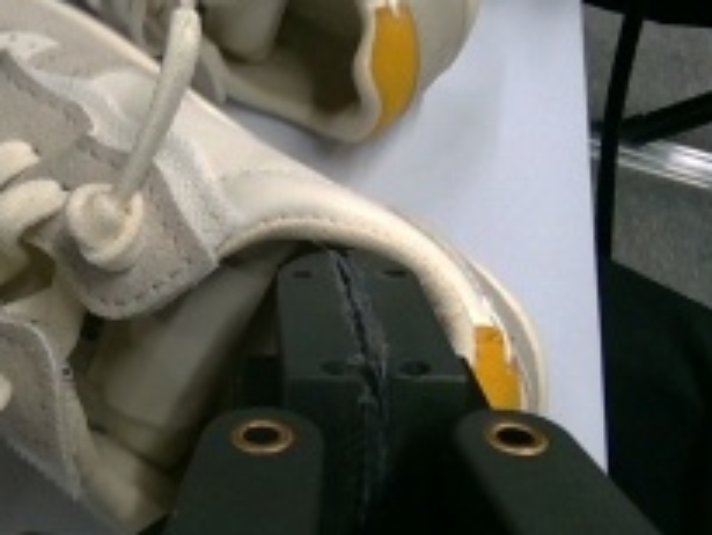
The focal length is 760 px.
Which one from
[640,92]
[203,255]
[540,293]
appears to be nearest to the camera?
[203,255]

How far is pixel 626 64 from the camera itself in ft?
1.479

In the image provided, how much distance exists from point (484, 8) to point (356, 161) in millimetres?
112

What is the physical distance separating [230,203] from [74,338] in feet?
0.102

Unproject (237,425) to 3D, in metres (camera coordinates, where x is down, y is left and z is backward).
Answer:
(0.015, 0.012, -0.072)

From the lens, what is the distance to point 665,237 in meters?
1.198

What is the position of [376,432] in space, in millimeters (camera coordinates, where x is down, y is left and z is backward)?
(17, -2, -80)

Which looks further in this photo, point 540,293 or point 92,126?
point 540,293

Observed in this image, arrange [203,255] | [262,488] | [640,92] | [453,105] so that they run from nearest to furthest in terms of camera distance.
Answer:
[262,488], [203,255], [453,105], [640,92]

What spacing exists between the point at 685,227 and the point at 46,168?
1.250 meters

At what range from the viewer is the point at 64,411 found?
99 mm

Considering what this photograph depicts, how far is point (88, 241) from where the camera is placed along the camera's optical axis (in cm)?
9.3

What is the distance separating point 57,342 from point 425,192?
0.147 meters

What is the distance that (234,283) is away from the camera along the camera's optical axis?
0.104 metres

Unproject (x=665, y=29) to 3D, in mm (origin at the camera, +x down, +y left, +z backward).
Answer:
(-474, -610, -1568)

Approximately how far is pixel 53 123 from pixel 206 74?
0.394ft

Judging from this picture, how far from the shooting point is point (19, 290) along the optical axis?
0.105 m

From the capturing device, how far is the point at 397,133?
0.801 feet

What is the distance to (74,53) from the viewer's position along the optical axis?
11.2cm

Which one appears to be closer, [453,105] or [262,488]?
[262,488]

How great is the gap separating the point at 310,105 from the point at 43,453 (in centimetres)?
14.7

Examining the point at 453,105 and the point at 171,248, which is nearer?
the point at 171,248

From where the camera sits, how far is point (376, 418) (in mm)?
79
